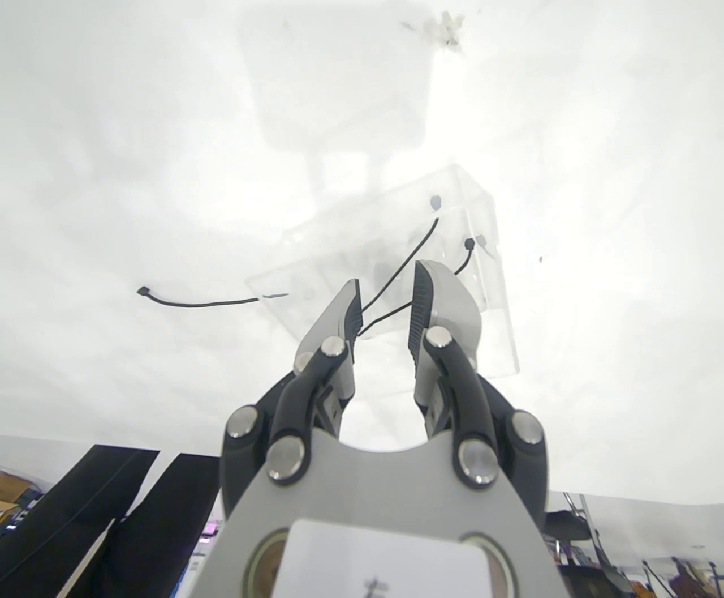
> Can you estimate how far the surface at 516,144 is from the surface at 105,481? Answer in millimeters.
My estimate is 1007 millimeters.
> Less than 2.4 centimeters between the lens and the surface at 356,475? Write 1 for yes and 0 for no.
0
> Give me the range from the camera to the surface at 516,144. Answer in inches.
Close to 4.1 inches.
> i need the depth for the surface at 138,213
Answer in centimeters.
I'd say 13.0 centimeters.
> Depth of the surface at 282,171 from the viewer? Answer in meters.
Depth: 0.114 meters.
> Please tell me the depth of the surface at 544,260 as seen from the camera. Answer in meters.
Approximately 0.135 meters.
